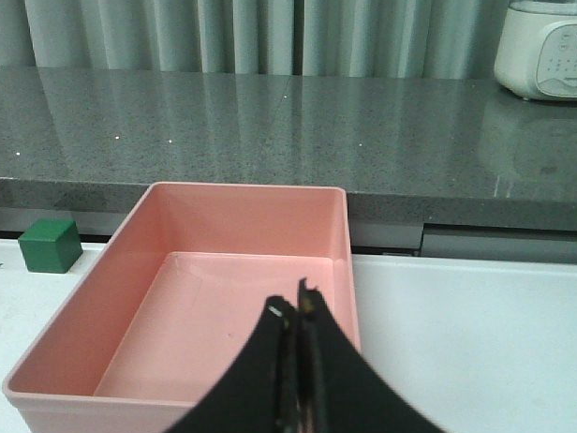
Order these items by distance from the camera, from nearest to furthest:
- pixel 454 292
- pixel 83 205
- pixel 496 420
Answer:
pixel 496 420 → pixel 454 292 → pixel 83 205

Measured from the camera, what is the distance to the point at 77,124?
2.499 ft

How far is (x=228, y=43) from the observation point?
1.143 m

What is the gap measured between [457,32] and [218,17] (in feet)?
1.849

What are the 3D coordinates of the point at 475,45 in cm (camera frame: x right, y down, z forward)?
(43.8, -40.1, 108.0)

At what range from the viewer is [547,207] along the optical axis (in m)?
0.558

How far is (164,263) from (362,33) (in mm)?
756

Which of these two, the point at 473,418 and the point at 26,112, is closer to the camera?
the point at 473,418

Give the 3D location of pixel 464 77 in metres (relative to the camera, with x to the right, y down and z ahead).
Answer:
(0.421, -0.333, 1.105)

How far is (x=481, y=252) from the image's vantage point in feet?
2.010

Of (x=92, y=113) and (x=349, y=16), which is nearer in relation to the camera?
(x=92, y=113)

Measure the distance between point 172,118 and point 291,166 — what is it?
27.7 cm

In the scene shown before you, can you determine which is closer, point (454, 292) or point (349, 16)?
point (454, 292)

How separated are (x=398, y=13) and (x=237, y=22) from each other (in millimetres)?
377

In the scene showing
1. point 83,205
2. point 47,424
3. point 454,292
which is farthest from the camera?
point 83,205

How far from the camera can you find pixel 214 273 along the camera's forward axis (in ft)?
1.887

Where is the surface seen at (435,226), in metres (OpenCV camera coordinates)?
(0.190, 0.013, 0.601)

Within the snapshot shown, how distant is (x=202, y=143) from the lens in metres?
0.705

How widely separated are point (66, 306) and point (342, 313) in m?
0.237

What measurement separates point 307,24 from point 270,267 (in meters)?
0.713

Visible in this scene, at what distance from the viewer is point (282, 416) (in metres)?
0.071

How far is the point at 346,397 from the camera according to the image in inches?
2.83

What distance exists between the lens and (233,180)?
0.599 metres
